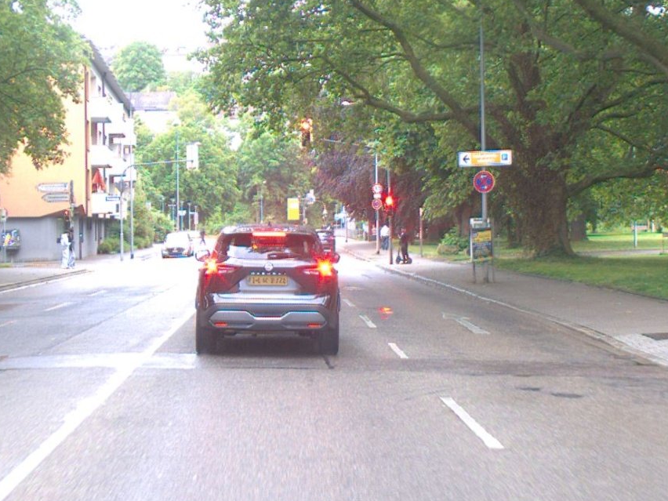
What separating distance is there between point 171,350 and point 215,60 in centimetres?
3103

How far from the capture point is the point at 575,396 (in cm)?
1243

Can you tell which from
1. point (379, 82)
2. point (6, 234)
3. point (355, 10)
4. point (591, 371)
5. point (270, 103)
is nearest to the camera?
point (591, 371)

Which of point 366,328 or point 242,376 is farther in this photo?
point 366,328

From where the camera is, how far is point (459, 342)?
18522 mm

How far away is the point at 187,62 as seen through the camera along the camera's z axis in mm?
46732

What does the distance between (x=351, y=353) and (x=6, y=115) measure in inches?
1228

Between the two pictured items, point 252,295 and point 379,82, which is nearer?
point 252,295

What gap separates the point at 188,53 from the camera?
152 ft

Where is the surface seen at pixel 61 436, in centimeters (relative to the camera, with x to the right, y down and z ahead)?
(-201, 131, 933)

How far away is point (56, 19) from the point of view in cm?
4299

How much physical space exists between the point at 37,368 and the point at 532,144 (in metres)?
34.8

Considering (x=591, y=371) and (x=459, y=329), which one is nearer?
(x=591, y=371)

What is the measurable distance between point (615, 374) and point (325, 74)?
37.7m

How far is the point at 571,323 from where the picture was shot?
847 inches

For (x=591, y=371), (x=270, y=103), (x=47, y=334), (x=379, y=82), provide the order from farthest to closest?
(x=379, y=82)
(x=270, y=103)
(x=47, y=334)
(x=591, y=371)

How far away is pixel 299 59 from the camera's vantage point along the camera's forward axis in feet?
155

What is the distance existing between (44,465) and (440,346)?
10059 mm

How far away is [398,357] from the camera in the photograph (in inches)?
618

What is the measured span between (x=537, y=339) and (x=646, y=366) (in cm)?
361

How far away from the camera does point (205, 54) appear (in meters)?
46.3

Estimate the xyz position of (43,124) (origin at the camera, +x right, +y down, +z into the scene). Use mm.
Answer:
(-9722, -4024, 42124)

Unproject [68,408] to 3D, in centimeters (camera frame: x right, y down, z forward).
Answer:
(-232, 131, 1106)
